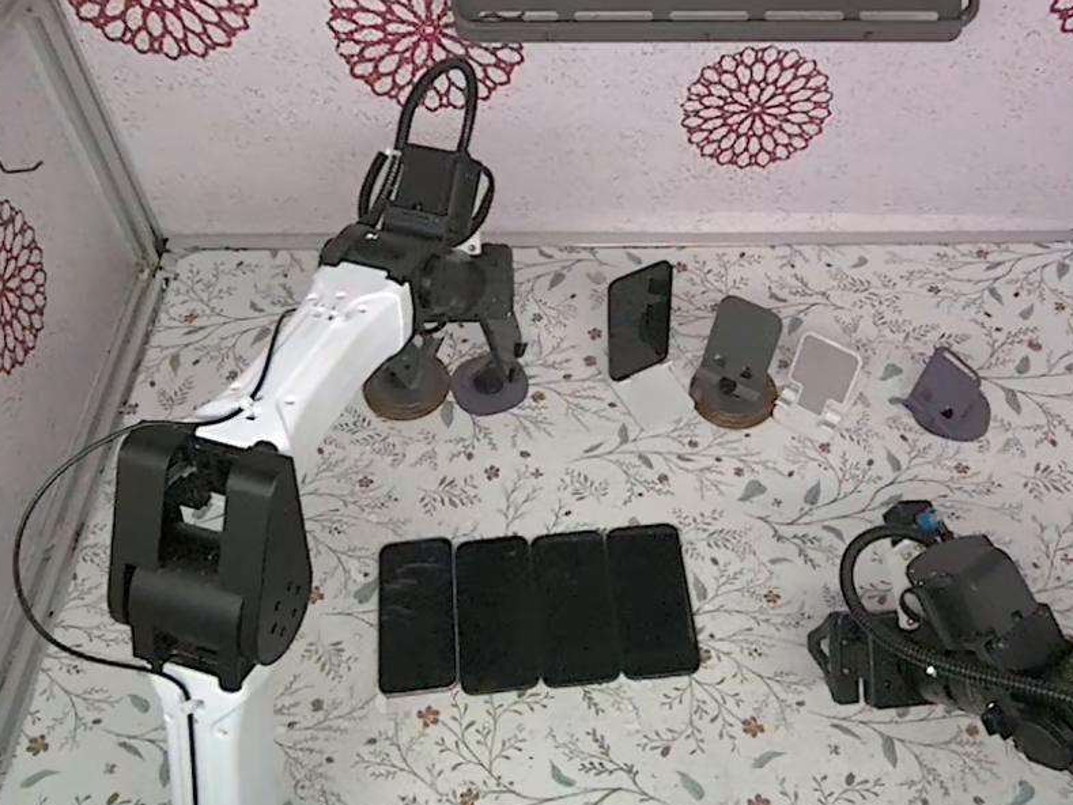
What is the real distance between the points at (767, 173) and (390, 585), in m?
0.65
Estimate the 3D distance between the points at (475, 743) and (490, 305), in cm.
37.3
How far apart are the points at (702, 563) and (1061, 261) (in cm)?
61.5
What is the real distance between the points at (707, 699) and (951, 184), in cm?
71.0
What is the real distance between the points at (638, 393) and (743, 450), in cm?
12.8
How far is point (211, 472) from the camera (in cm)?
55.9
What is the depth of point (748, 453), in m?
1.05
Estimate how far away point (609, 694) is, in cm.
88.9
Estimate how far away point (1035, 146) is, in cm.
118.2
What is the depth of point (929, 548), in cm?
68.4
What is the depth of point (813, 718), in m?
0.87
